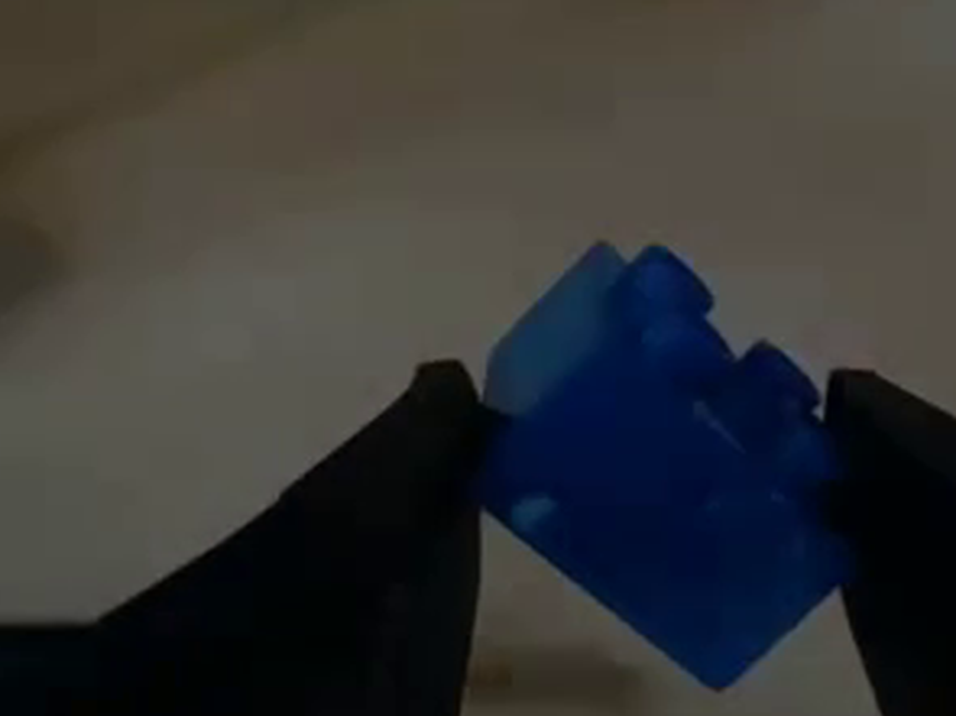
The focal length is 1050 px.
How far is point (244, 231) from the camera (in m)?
0.177
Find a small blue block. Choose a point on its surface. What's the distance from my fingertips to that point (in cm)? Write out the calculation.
Where the fingertips would meet: at (668, 426), depth ≈ 11.0 cm
Small blue block: at (665, 458), depth ≈ 9.3 cm
Forward = object depth − fingertip depth = 9.3 − 11.0 = -1.7 cm
Right of the fingertips ≈ -0.2 cm
Down from the fingertips ≈ 0.0 cm
Distance = √(forward² + right² + down²) = √((-1.7)² + (-0.2)² + 0.0²) = 1.7 cm
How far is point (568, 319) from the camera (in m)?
0.101
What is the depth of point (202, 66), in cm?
17.1
